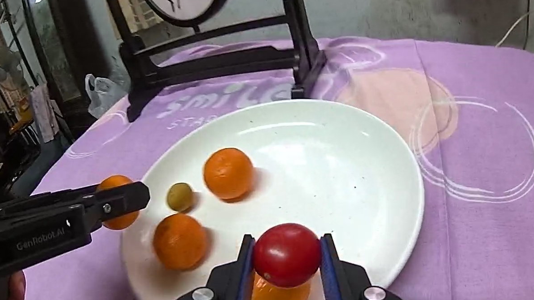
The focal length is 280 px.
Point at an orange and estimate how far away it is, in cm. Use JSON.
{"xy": [229, 168], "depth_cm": 22.9}
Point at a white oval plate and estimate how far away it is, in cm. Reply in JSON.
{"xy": [334, 170], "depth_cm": 24.8}
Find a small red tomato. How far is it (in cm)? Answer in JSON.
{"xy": [286, 253], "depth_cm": 10.5}
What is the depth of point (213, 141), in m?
0.302
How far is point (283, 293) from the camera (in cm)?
14.4
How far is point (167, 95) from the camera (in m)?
0.497
